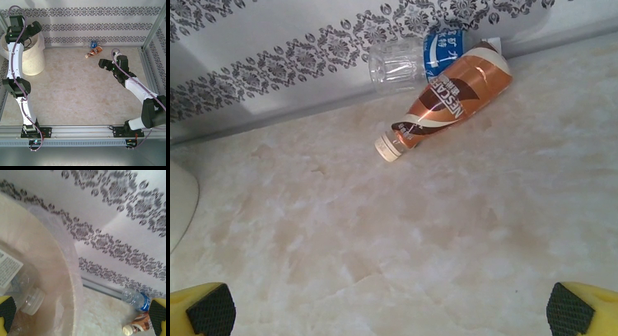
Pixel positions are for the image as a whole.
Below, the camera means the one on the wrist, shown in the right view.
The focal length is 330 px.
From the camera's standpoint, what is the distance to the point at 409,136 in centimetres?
36.2

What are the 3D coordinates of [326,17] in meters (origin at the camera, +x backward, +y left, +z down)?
(-0.426, 0.088, -0.197)

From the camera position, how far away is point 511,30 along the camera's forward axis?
400mm

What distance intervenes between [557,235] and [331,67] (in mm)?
384

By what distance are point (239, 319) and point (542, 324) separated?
1.040ft

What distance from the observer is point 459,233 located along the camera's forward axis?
1.006 ft

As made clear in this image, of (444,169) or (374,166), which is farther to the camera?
(374,166)

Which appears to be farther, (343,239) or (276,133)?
(276,133)

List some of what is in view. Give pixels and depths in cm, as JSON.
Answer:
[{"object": "blue label", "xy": [442, 52], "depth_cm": 38.0}, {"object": "white cap", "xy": [387, 147], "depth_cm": 36.9}]

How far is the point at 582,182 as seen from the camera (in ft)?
0.93

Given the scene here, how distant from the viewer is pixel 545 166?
0.31 m

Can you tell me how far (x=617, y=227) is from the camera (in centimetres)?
25.2

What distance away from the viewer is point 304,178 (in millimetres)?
449

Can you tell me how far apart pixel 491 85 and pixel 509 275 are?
0.19 metres

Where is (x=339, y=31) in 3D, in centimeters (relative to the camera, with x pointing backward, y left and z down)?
(-44.0, 7.4, -18.4)

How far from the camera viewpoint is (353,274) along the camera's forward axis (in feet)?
1.09

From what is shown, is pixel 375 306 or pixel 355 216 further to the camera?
pixel 355 216

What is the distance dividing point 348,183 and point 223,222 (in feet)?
0.71
